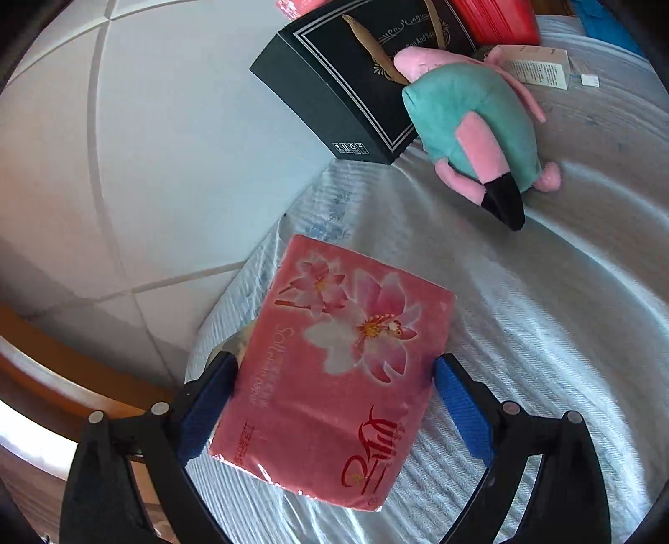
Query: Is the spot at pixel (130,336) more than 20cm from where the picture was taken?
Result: Yes.
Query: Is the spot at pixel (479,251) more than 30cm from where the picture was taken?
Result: No.
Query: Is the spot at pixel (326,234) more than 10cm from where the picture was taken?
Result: Yes.
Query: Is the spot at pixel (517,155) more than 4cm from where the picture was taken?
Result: Yes.
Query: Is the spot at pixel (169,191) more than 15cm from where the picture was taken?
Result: Yes.
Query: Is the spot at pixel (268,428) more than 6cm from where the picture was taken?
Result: Yes.
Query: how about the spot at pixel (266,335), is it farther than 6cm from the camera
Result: Yes.
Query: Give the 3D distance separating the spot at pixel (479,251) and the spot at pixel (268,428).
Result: Roughly 15cm in a straight line.
